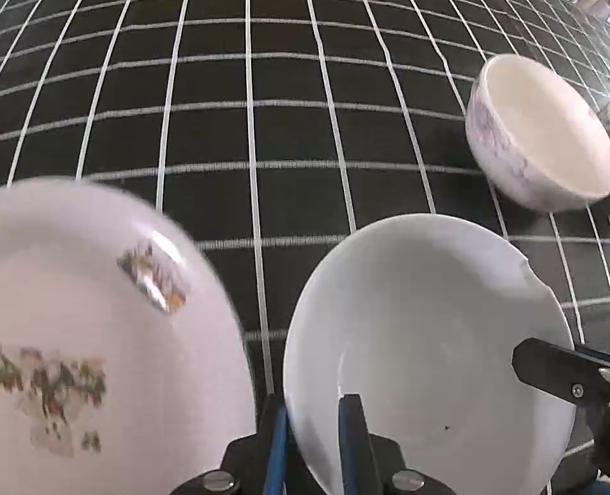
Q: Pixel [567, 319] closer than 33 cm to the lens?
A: yes
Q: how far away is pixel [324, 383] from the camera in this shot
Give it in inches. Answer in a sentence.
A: The range from the camera to pixel [324, 383] is 5 in.
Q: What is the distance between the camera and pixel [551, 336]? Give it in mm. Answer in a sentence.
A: The depth of pixel [551, 336] is 139 mm.
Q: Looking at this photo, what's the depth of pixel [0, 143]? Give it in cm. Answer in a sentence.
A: Relative to the camera, pixel [0, 143] sits at a depth of 20 cm.
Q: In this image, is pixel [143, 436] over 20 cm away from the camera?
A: no
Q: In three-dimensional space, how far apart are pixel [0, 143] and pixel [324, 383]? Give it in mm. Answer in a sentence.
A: The distance from pixel [0, 143] to pixel [324, 383] is 248 mm.
